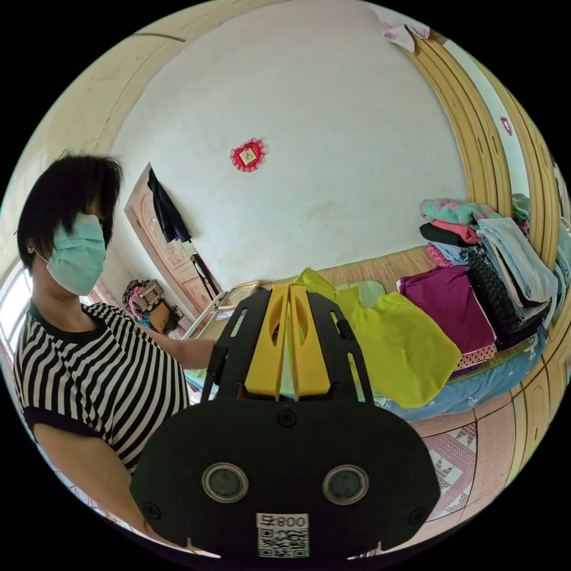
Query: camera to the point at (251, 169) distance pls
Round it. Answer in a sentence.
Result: The point at (251, 169) sits 120 cm from the camera.
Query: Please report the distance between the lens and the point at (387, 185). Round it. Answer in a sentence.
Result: Along the camera's viewing axis, the point at (387, 185) is 95 cm out.
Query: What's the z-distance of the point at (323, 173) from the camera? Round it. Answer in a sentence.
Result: Along the camera's viewing axis, the point at (323, 173) is 106 cm out.
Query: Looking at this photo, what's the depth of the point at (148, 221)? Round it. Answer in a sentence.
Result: The camera's distance to the point at (148, 221) comes out to 214 cm.
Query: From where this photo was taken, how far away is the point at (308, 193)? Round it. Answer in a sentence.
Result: Along the camera's viewing axis, the point at (308, 193) is 119 cm out.
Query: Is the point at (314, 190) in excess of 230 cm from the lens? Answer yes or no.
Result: No.
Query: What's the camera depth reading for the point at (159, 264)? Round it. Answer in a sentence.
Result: The distance from the camera to the point at (159, 264) is 262 cm.
